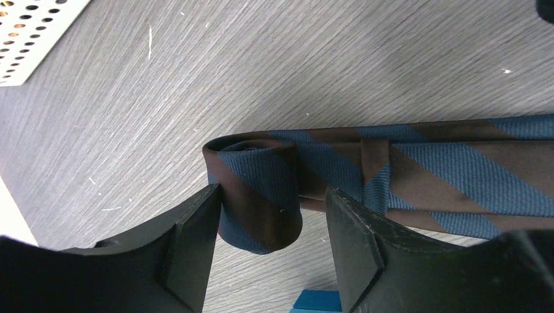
Q1. If this photo were cut into a left photo and a right photo, which one, left or right, would the fabric located at (455,177) mostly be missing from?
A: right
B: left
A1. B

Q2. If the camera had to face away from the white perforated basket located at (35,19), which way would it rotate, left or right?
A: right
B: left
A2. A

